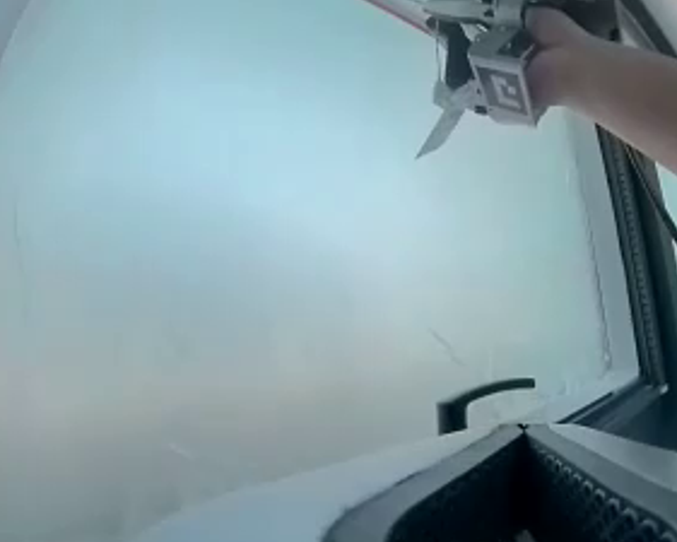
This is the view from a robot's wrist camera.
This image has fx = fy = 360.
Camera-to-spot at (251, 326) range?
30.1 centimetres.

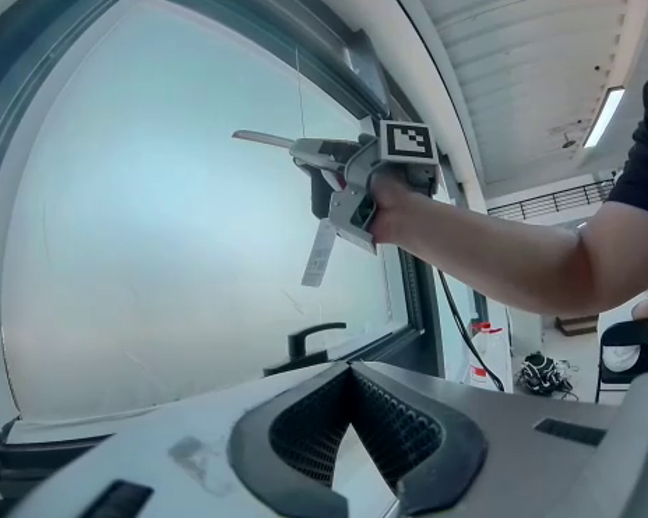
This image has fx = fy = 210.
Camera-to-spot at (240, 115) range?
35.3 centimetres.

